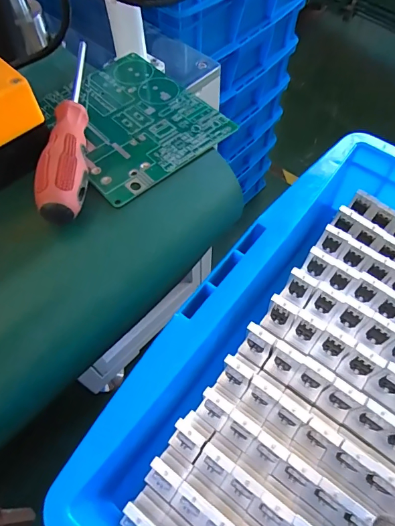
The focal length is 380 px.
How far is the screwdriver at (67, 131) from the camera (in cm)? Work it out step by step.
Edge pixels: (80, 43), (80, 211)
Real size parallel to the image plane ≈ 12.8 cm
Apparent size = 211 − 43 = 168 px
Distance = focal length × real size ÷ apparent size = 380 × 12.8 ÷ 168 = 29.0 cm
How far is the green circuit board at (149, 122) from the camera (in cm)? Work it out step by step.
Edge pixels: (90, 182), (211, 105)
Real size parallel to the image plane ≈ 11.9 cm
Apparent size = √((211 − 90)² + (182 − 105)²) = 143 px
Distance = focal length × real size ÷ apparent size = 380 × 11.9 ÷ 143 = 31.6 cm
